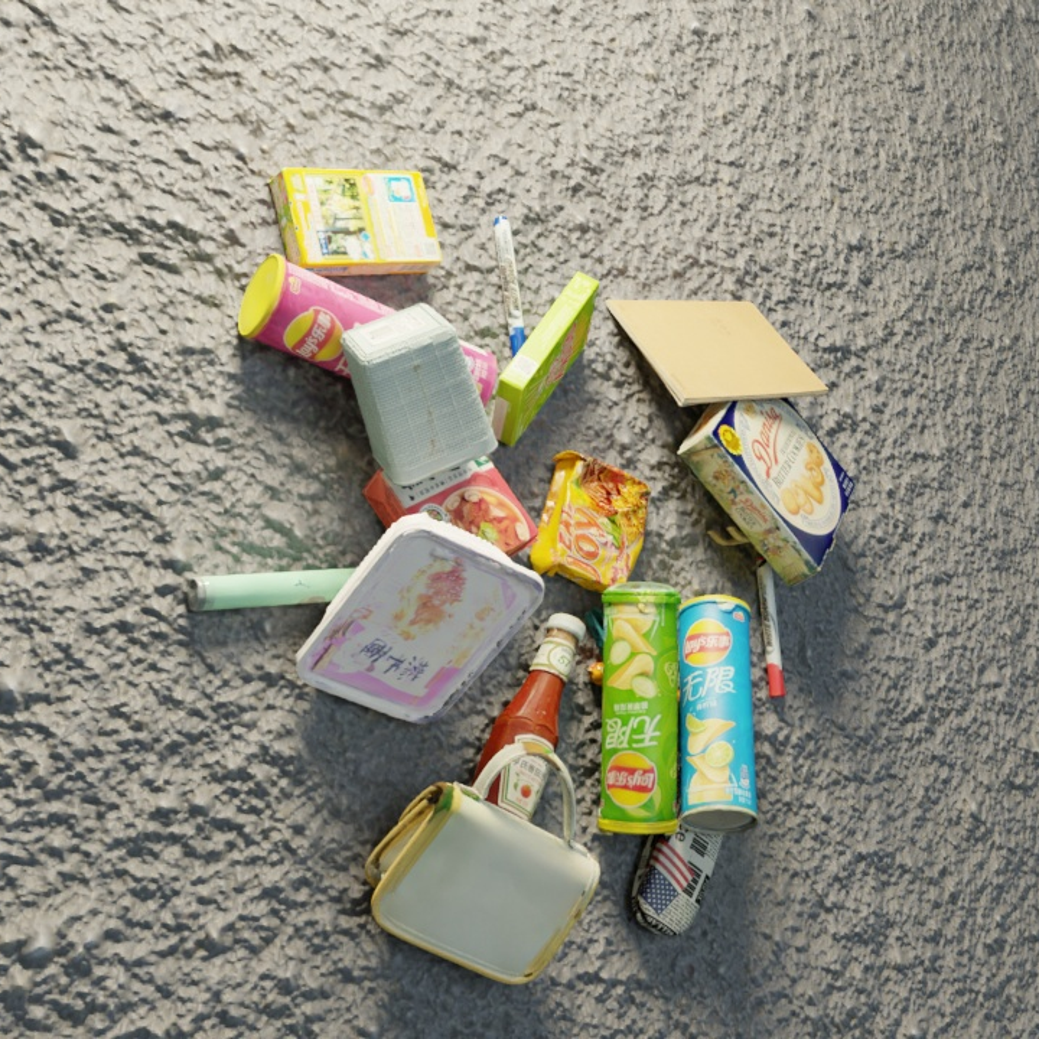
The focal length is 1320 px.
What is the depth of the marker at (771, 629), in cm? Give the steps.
Edge pixels: (763, 560), (777, 697)
True size across the line of sight ≈ 14.2 cm
Size in pixels = sqrt((777 - 763)^2 + (697 - 560)^2) = 138 px
Distance = focal length * true size / size in pixels = 1320 * 14.2 / 138 = 135.8 cm
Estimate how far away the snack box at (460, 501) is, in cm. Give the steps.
Edge pixels: (364, 486), (536, 528)
True size across the line of sight ≈ 15.1 cm
Size in pixels = sqrt((536 - 364)^2 + (528 - 486)^2) = 177 px
Distance = focal length * true size / size in pixels = 1320 * 15.1 / 177 = 112.6 cm
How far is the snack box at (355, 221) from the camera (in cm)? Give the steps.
Edge pixels: (279, 222), (434, 222)
True size across the line of sight ≈ 13.5 cm
Size in pixels = 434 - 279 = 155 px
Distance = focal length * true size / size in pixels = 1320 * 13.5 / 155 = 115.0 cm
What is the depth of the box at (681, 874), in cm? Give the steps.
Edge pixels: (689, 828), (657, 933)
True size across the line of sight ≈ 10.1 cm
Size in pixels = sqrt((689 - 657)^2 + (933 - 828)^2) = 110 px
Distance = focal length * true size / size in pixels = 1320 * 10.1 / 110 = 121.2 cm
